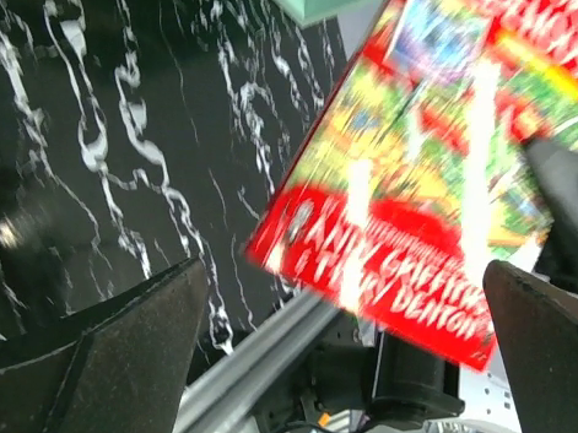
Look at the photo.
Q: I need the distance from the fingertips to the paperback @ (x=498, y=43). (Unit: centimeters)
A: around 13.0 centimetres
